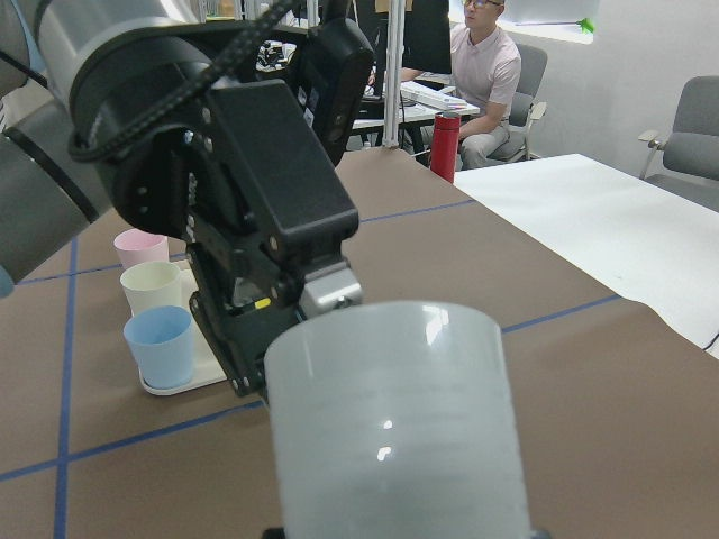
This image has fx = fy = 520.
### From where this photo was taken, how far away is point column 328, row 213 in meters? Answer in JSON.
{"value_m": 0.208}

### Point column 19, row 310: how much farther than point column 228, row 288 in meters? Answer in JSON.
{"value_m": 0.504}

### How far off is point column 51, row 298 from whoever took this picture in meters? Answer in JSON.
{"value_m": 0.807}

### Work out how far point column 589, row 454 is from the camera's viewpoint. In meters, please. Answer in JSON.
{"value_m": 0.565}

